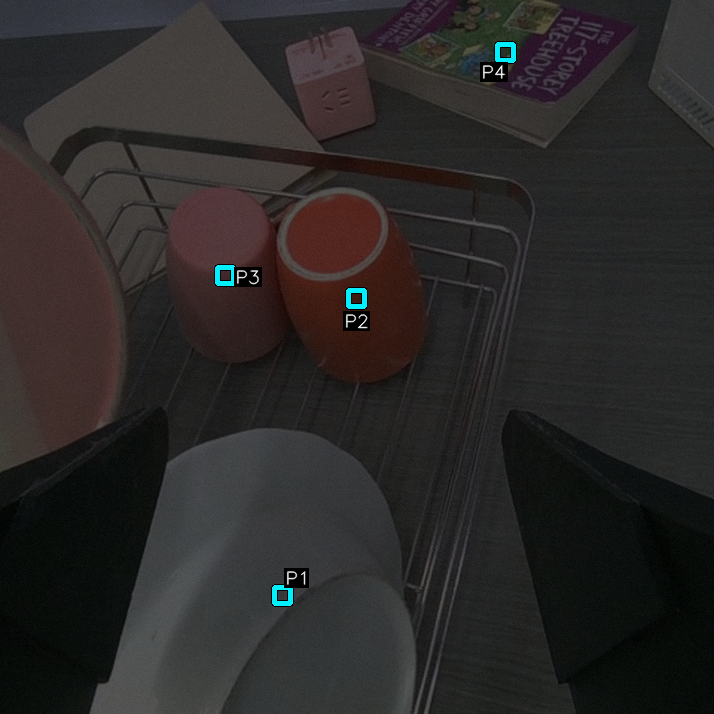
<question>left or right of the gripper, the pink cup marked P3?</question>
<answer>left</answer>
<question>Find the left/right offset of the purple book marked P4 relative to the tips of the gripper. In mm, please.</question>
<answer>right by 134 mm</answer>
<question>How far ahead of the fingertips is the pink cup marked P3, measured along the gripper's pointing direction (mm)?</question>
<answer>147 mm</answer>
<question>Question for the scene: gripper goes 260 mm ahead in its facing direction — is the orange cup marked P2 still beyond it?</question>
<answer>no</answer>
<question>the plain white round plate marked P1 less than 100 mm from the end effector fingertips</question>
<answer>yes</answer>
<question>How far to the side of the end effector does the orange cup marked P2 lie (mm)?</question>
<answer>right by 9 mm</answer>
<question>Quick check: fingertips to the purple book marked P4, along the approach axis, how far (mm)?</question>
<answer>416 mm</answer>
